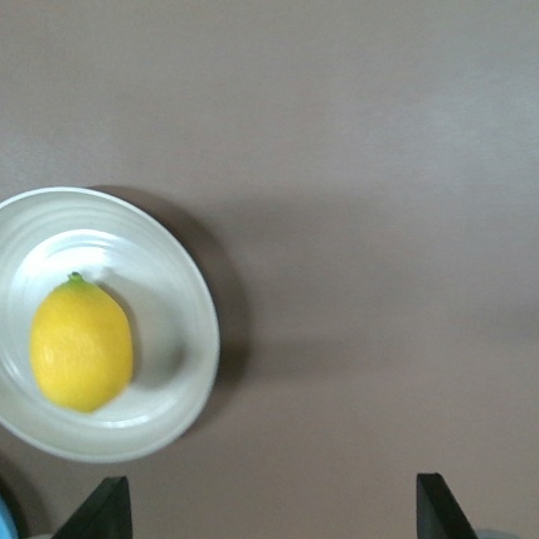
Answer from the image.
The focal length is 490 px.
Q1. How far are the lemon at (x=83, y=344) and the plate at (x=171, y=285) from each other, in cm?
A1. It comes to 7.2 cm.

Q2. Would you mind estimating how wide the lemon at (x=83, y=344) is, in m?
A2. It's about 0.069 m across.

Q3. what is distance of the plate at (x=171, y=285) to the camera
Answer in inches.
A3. Depth: 13.7 in.

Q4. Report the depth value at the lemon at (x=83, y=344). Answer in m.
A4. 0.307 m from the camera.

